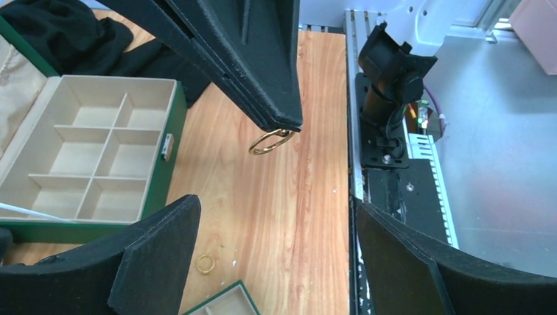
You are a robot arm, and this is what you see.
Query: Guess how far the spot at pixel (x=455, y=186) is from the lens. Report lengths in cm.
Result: That's 45.1 centimetres.
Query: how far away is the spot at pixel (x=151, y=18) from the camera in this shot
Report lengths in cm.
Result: Roughly 12.3 centimetres from the viewpoint.
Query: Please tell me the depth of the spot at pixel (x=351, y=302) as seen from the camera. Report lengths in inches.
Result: Approximately 14.0 inches.
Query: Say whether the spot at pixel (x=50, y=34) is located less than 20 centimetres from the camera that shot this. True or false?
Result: false
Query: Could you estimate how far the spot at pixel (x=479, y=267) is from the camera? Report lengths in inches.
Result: 2.9 inches, roughly.
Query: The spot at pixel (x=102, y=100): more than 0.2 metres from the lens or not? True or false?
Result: true
